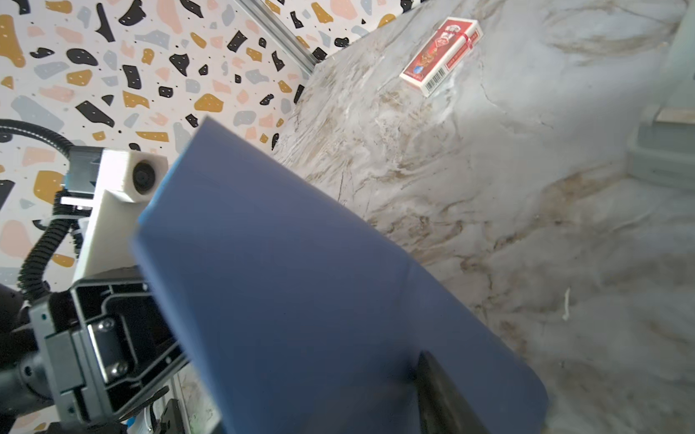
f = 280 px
The spot at 159,16 has a depth from the camera of 57 cm.
Of the spot at 576,299 and the spot at 476,241, the one in front from the camera's view is the spot at 576,299.
Comparing the spot at 267,364 and the spot at 471,64, the smaller distance from the camera belongs to the spot at 267,364.
The camera's distance to the spot at 582,307 comes out to 16 cm.
